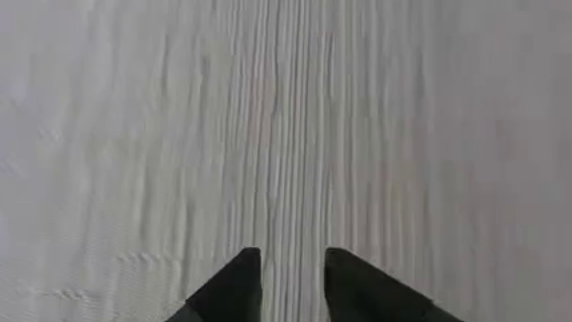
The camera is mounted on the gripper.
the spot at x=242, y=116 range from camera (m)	0.172
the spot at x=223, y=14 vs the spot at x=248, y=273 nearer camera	spot at x=248, y=273
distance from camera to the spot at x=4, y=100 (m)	0.169
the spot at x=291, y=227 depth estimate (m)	0.158
